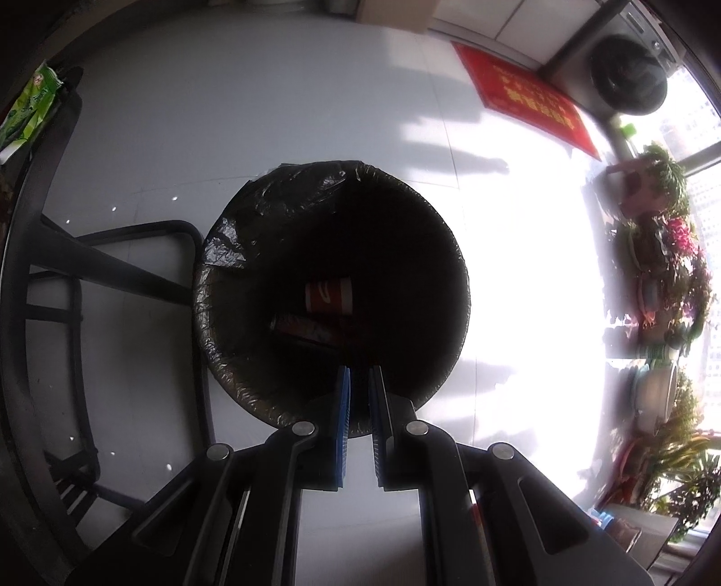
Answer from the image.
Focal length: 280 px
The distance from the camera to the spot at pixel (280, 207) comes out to 25.5cm.
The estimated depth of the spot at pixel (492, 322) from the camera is 60.0cm.
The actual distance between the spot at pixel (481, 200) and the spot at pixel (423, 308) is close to 48.1cm.
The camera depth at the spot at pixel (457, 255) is 28.0cm.
